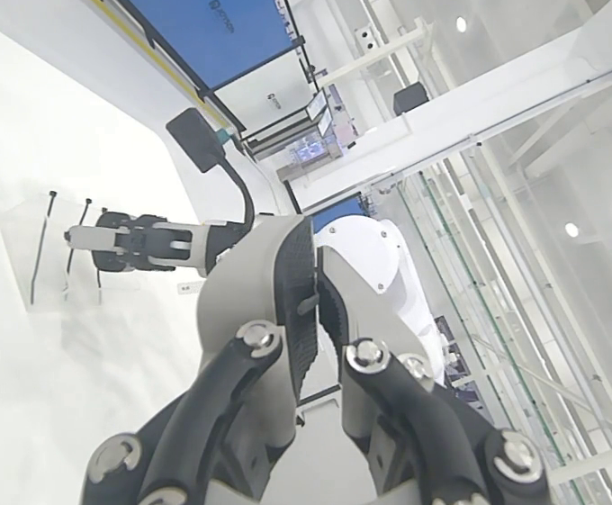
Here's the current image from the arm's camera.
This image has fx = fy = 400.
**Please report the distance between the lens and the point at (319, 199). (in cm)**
299.3 cm

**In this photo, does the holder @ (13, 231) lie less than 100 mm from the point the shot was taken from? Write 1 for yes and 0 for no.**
0

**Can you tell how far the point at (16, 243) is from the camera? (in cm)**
34.7 cm

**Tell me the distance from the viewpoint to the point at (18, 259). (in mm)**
343 mm

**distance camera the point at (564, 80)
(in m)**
2.465 m

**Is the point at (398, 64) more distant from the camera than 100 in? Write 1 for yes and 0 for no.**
1

